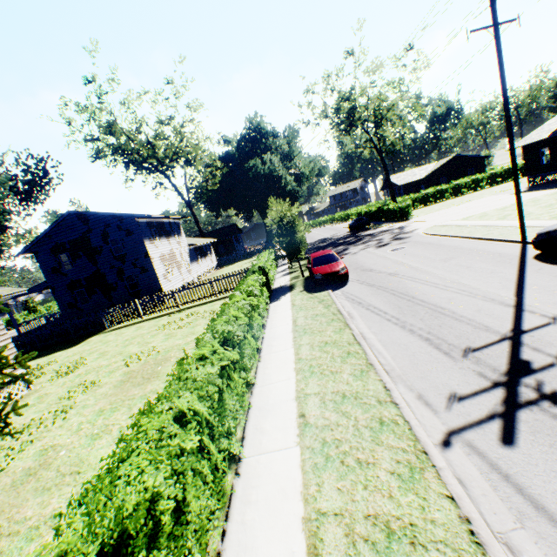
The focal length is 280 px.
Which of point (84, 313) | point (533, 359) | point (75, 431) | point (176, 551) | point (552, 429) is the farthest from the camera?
point (84, 313)

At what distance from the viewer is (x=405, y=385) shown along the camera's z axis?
588cm

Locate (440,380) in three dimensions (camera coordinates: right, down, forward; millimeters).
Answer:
(3328, 2097, 5711)

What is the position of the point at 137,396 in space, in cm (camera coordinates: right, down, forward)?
(-459, 385, 909)

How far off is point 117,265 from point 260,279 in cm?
1747

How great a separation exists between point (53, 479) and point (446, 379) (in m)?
8.91

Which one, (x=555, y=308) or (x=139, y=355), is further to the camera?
(x=139, y=355)

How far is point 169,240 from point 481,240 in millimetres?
27244

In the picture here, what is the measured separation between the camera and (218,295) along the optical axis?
70.5 feet

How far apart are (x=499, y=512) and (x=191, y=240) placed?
4047 cm

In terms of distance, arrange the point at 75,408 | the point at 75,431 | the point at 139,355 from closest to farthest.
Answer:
the point at 75,431 < the point at 75,408 < the point at 139,355

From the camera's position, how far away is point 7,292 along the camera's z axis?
12.1 metres

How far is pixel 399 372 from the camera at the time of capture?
20.8ft

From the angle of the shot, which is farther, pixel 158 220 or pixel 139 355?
pixel 158 220

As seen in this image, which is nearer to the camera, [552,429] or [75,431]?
[552,429]

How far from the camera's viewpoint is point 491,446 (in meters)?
4.09

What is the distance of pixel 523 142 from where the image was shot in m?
29.8

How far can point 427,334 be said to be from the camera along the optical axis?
754cm

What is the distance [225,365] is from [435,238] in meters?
18.1

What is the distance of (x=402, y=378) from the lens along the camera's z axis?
614 centimetres

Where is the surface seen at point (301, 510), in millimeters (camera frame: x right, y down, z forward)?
(323, 3247, 3898)

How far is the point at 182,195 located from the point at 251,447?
152 feet

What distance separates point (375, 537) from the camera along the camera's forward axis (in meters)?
3.33
